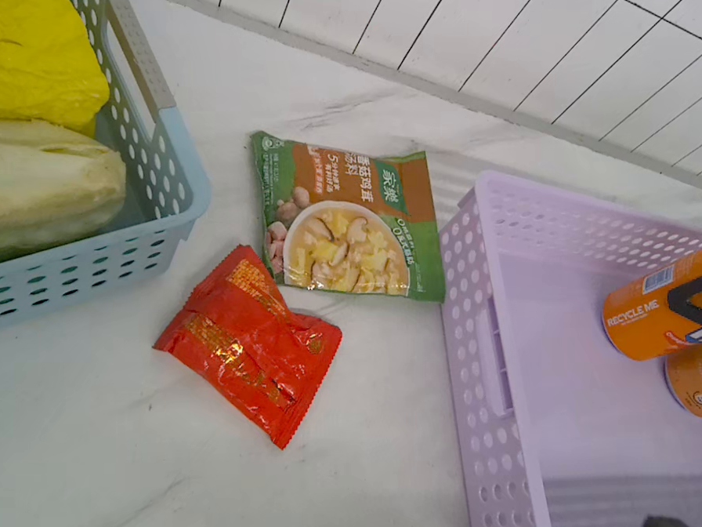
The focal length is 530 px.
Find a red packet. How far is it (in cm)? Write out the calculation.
Pixel: (256, 348)
Edge pixels: (194, 290), (316, 389)
Apparent size = sqrt((316 - 194)**2 + (389 - 290)**2) = 157 px
Real size ~ 9.8 cm
Distance = focal length * real size / apparent size = 530 * 9.8 / 157 = 33.1 cm
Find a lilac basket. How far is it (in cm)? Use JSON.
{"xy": [585, 453], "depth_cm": 42.4}
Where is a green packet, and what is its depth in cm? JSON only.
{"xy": [350, 211], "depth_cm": 40.7}
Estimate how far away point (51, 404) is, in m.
0.28
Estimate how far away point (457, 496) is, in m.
0.36
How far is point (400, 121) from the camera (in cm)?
48.9
